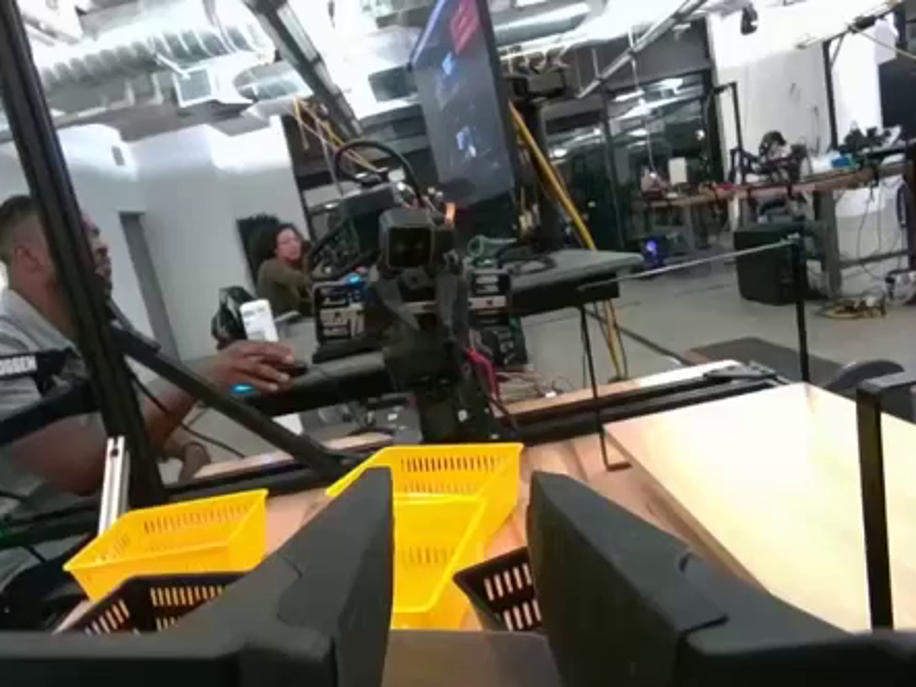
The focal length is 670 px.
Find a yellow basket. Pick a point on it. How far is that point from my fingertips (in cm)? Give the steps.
Where the fingertips would meet: pixel (469, 489), depth ≈ 10.9 cm
Yellow basket: pixel (218, 545), depth ≈ 54.4 cm
Forward = object depth − fingertip depth = 54.4 − 10.9 = 43.5 cm
Right of the fingertips ≈ -16.2 cm
Down from the fingertips ≈ 12.0 cm
Total distance = √(forward² + right² + down²) = √(43.5² + (-16.2)² + 12.0²) = 47.9 cm
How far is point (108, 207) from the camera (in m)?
4.552
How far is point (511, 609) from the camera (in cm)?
40.9
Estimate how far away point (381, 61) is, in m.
4.227
